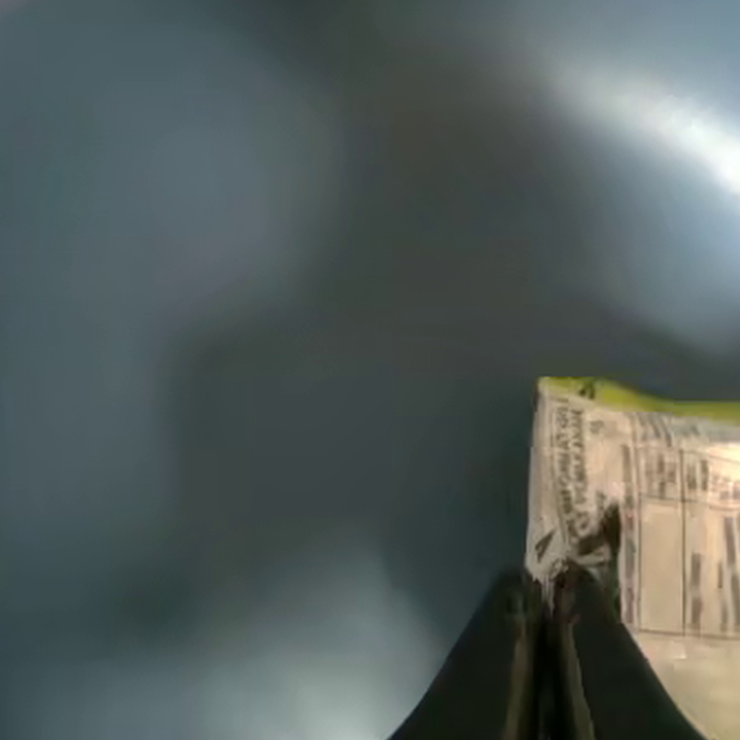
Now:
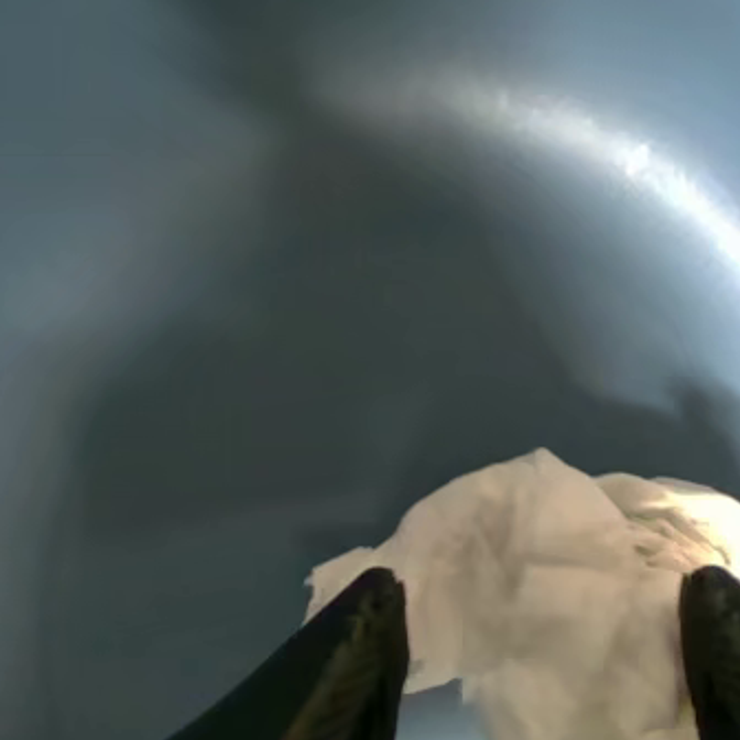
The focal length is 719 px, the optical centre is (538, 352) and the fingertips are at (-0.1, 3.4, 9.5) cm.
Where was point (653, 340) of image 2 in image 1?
[713, 285]
